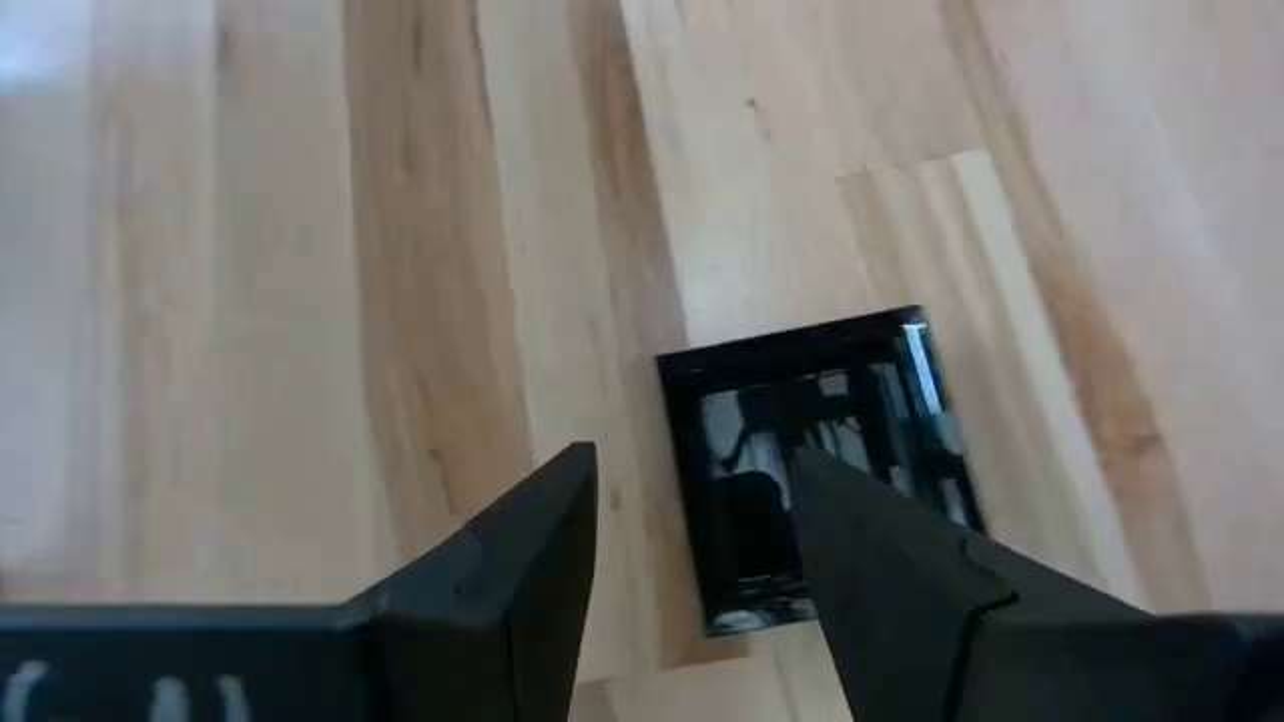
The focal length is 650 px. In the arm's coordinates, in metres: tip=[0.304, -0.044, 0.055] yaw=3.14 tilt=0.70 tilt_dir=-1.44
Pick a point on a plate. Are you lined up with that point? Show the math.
Plate: pixel (751, 490)
Spot straight below the gripper: (713, 510)
Error right in the picture ≈ 0.008 m
Error up in the picture ≈ 0.005 m
Picture right, in the arm's axes = (cos(yaw), sin(yaw)) = (cos(3.14), sin(3.14)) = (-1.000, 0.002)
Picture up, in the arm's axes = (-sin(yaw), cos(yaw)) = (-0.002, -1.000)
Move = error right × picture right + error up × picture up = 0.008 × (-1.000, 0.002) + 0.005 × (-0.002, -1.000) = (-0.008, -0.005) m
New position = tip + move = (0.304, -0.044) + (-0.008, -0.005) = (0.296, -0.049) m
Length of the move = √((-0.008)² + (-0.005)²) = 0.009 m
Lined up (within 0.02 m)? 0.009 < 0.02, so yes
